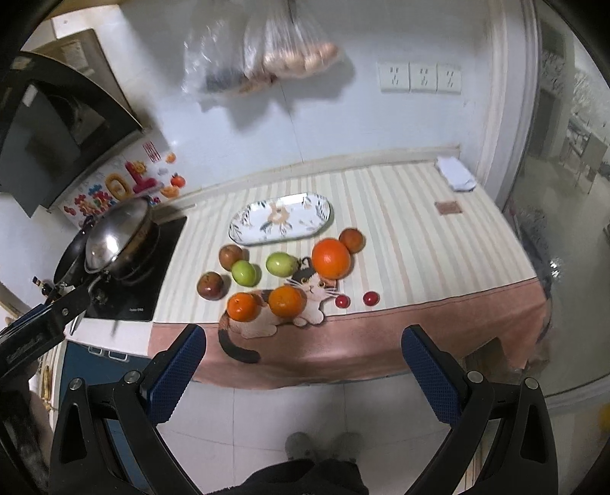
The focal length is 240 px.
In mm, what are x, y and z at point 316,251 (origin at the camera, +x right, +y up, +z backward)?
(28, 15, -478)

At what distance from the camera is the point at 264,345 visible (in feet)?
1.44

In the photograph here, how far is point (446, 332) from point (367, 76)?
2.102 ft

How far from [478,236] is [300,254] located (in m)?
0.45

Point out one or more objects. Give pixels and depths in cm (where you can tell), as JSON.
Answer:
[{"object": "dark orange fruit", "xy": [351, 240], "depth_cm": 49.3}, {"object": "plastic bag", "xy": [267, 50]}, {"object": "empty oval patterned plate", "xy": [280, 218], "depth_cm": 63.3}, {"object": "folded white cloth", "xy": [456, 173], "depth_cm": 57.3}, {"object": "striped cloth", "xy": [419, 229], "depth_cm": 51.9}]

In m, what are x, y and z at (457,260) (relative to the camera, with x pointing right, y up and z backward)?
(0.346, -0.004, -0.446)

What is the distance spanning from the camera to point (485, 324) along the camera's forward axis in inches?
13.88

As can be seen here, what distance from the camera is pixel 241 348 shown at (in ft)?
1.45

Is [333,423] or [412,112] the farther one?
[333,423]

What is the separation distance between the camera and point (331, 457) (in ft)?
2.64

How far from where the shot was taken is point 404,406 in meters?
0.88

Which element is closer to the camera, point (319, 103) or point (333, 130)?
point (319, 103)

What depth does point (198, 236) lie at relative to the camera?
2.253 feet

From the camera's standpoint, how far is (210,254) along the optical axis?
2.055 feet

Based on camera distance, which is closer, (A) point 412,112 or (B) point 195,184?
(A) point 412,112

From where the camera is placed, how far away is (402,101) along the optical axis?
1.708 feet

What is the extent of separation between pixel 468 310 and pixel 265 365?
0.42 metres

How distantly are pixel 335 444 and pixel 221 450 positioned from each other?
2.030 feet
